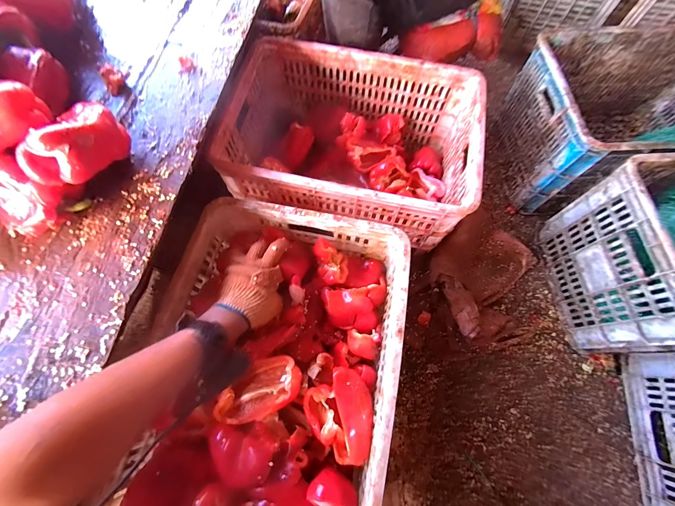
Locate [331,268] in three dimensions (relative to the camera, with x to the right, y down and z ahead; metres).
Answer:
(-0.011, 0.028, 0.537)

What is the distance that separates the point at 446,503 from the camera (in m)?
0.592

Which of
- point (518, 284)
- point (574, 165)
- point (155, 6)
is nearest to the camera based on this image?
point (155, 6)

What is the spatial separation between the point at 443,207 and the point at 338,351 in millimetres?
308

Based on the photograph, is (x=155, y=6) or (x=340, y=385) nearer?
(x=340, y=385)

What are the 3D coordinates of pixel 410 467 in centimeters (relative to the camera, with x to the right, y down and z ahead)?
(15.2, 44.3, 60.5)

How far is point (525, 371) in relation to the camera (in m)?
0.683

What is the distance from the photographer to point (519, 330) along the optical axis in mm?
701

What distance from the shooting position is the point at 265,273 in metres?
0.450

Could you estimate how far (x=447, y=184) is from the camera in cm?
68.1

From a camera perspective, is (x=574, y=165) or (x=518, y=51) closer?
(x=574, y=165)

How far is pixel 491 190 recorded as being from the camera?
0.860 meters

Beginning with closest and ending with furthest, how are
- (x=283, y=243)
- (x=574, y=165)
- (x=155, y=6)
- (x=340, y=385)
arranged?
(x=340, y=385) < (x=283, y=243) < (x=155, y=6) < (x=574, y=165)

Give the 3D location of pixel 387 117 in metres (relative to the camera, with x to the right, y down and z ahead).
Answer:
(0.128, -0.345, 0.745)

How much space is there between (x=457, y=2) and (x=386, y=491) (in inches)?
45.89

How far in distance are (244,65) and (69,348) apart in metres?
0.569

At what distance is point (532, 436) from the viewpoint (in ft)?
2.073

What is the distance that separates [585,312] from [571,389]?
18.0cm

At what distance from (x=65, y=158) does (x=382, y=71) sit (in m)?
0.604

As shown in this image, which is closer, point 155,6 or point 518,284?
point 155,6

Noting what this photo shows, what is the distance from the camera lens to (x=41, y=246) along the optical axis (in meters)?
0.390

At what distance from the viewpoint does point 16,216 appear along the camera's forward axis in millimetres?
372

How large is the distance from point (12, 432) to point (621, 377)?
3.363 feet
